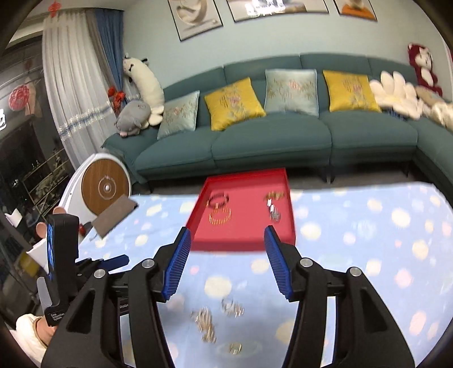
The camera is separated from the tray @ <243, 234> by 15.2 inches.
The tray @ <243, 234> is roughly 10.2 inches across.
